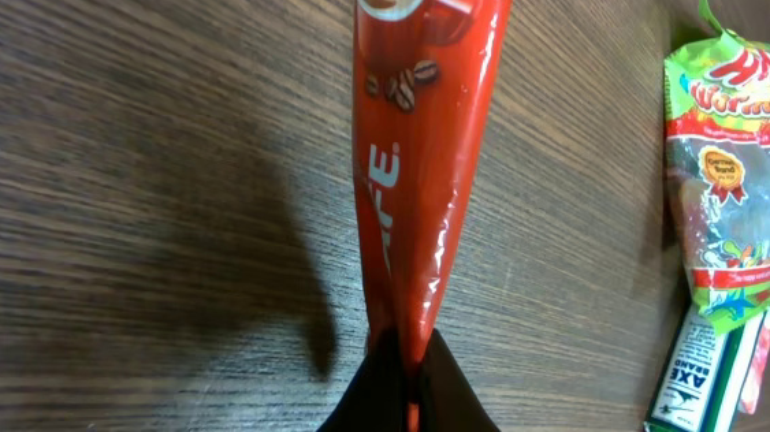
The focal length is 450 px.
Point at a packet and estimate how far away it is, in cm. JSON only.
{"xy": [735, 85], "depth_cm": 22.3}
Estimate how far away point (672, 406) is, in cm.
22.8
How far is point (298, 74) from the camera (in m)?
0.100
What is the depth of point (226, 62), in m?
0.090
